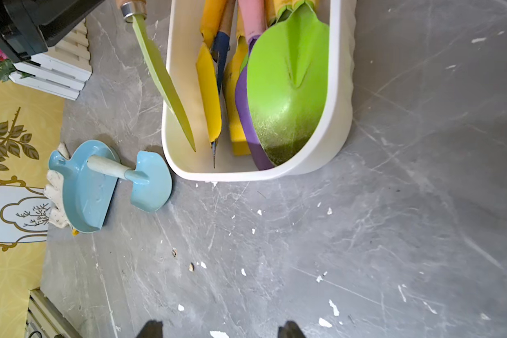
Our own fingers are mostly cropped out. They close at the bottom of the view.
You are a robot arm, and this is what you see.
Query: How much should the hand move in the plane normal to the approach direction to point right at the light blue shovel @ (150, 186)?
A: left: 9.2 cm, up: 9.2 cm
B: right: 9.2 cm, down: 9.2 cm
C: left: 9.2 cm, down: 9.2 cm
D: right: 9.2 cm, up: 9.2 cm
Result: C: left: 9.2 cm, down: 9.2 cm
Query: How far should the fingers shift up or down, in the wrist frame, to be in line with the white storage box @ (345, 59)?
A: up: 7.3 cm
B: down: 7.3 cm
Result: A: up: 7.3 cm
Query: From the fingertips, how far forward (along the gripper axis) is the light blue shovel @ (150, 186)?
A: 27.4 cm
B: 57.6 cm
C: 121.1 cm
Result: A: 27.4 cm
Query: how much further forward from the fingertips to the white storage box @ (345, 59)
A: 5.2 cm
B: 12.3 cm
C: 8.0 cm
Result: B: 12.3 cm
